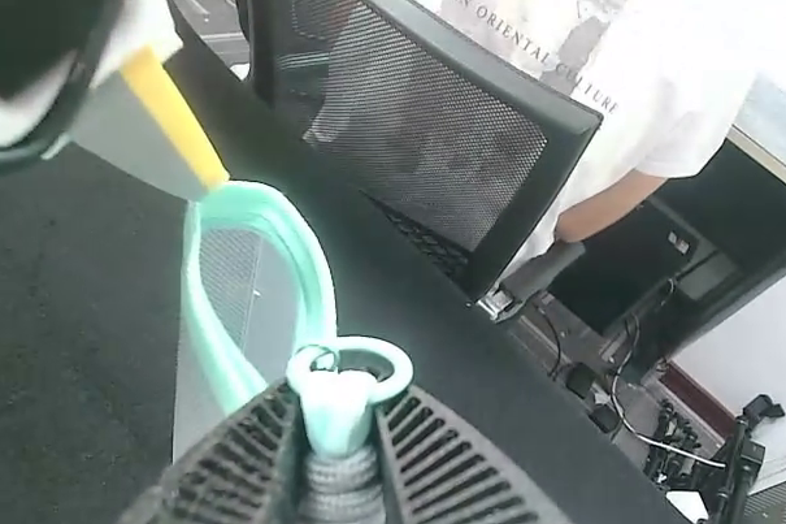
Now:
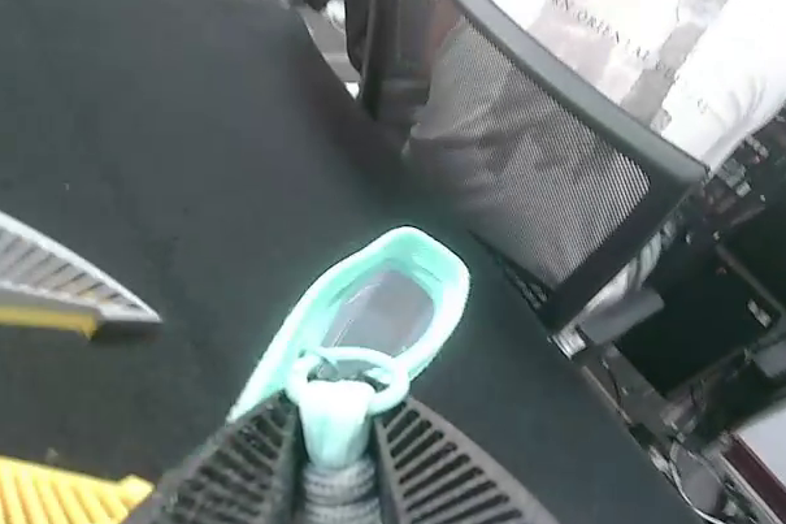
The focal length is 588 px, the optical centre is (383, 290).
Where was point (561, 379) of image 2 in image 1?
[488, 345]
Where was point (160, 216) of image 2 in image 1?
[33, 234]
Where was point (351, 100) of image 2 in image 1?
[238, 83]
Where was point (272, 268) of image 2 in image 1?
[168, 274]
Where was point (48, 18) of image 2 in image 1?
out of view
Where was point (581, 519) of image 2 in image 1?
hidden
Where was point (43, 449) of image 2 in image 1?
out of view
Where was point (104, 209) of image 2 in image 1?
out of view
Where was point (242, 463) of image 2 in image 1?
on the gripper
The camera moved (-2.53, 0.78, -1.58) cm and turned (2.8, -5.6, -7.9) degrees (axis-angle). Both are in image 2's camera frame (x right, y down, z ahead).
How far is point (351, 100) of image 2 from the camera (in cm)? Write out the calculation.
Match in image 1: (238, 83)
Lens distortion: small
Without the rotation = (238, 83) rotated by (-2.8, 5.6, 7.9) degrees = (326, 104)
Disparity in x = 326 - 351 = -25 px
Pixels from centre = 326 - 383 = -57 px
Depth = (focal length · move right - pixels from centre · move ahead) / disparity = (588 · (-2.53) - (-57) · (-1.58)) / (-25) = (-1487.64 - 90.06) / (-25) = -1577.7 / (-25) = 63.1 cm
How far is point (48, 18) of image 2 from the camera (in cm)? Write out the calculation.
Match in image 1: out of view, so can't triangulate
Depth by eye ≈ 53.4 cm
